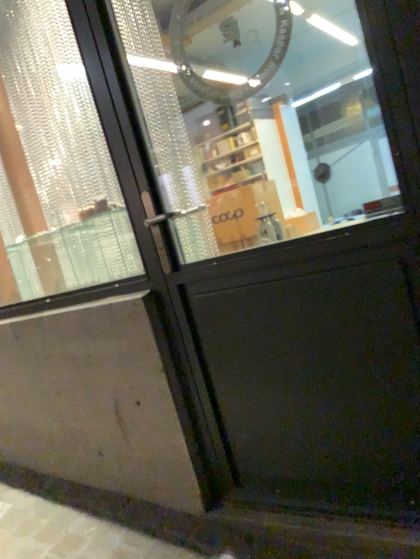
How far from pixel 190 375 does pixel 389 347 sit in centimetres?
69

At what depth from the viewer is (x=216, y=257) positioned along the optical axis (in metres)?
1.50

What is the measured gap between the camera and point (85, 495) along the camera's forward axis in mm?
1917

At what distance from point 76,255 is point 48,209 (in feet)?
1.26

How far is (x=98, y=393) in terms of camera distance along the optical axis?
1.84 m

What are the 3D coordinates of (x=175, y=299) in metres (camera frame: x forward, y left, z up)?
(1.60, 0.12, -0.09)

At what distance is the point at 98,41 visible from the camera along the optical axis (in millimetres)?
1514

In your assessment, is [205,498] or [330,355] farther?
[205,498]

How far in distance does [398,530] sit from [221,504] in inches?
23.9

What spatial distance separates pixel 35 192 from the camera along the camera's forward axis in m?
2.53

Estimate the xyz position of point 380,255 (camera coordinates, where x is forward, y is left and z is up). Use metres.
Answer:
(1.23, -0.45, 0.05)

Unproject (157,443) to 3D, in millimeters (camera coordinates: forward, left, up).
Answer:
(1744, 191, -632)

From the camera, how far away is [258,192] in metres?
3.75

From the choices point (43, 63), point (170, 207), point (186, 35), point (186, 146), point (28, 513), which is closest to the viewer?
point (186, 35)

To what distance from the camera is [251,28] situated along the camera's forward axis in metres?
1.31

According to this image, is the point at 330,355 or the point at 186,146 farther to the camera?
the point at 186,146

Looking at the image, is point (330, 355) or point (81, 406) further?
point (81, 406)

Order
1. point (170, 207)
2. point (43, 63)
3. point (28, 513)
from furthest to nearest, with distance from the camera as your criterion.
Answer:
point (43, 63), point (28, 513), point (170, 207)

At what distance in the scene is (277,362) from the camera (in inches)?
57.3

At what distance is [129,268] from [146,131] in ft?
2.49

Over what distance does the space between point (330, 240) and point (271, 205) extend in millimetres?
2607

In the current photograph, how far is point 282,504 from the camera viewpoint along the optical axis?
5.18 ft

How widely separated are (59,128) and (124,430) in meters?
1.56
